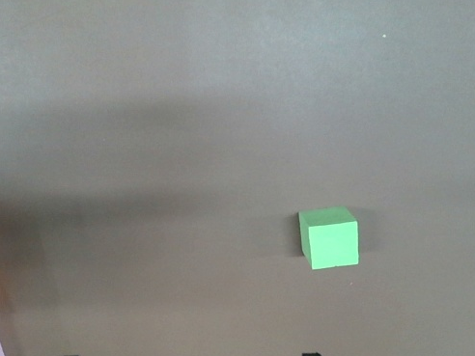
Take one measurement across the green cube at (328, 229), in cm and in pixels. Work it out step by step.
Physical span ≈ 7.7 cm
Edges: (326, 209), (333, 266)
Apparent span = √((333 - 326)² + (266 - 209)²) = 57 px
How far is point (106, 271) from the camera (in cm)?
55.5
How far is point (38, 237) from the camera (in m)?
0.539
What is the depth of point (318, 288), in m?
0.552
